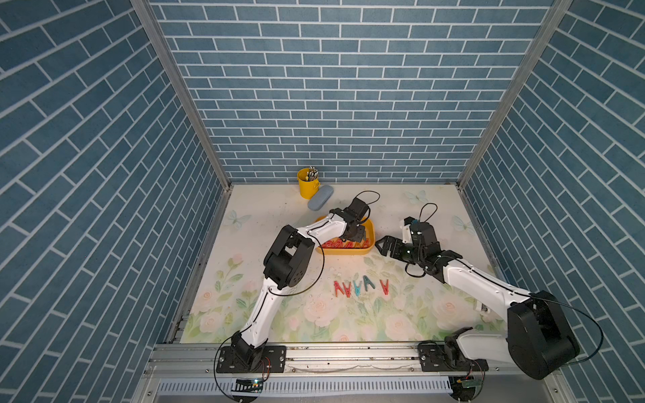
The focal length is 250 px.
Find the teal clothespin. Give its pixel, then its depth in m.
(367, 281), 0.907 m
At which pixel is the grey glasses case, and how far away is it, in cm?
(319, 199), 113.8 cm
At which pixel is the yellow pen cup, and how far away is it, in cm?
(309, 184), 109.5 cm
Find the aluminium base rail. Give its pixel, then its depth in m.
(386, 372), 0.736 m
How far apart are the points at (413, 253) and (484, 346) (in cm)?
27.3
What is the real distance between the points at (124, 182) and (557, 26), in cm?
131.7
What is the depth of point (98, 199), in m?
0.583
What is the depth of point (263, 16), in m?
0.739
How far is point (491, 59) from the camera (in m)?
0.834
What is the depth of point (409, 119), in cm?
100.3
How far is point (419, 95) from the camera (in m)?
0.922
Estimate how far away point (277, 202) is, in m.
1.170
